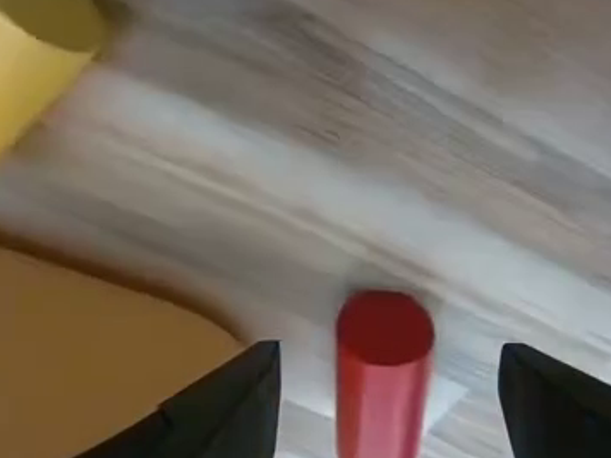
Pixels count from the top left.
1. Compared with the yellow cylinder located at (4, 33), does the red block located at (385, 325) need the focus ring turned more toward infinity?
Yes
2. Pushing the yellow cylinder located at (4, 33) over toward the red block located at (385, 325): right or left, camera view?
Right
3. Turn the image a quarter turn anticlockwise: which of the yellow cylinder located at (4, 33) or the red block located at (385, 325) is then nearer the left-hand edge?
The yellow cylinder
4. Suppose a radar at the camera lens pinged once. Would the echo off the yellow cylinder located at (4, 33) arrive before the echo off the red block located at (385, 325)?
Yes
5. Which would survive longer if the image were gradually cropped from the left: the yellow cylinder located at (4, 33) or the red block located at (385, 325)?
The red block
